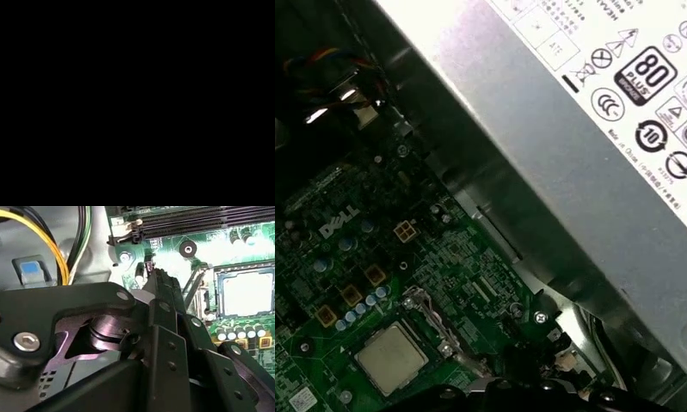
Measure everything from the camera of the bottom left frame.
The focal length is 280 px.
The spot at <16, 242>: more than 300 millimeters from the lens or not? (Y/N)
N
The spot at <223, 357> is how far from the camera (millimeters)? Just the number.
102
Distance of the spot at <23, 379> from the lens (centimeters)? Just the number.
7.1
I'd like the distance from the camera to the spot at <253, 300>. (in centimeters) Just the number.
20.2
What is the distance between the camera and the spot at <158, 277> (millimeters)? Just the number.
154
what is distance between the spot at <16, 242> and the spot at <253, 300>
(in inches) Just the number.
7.1
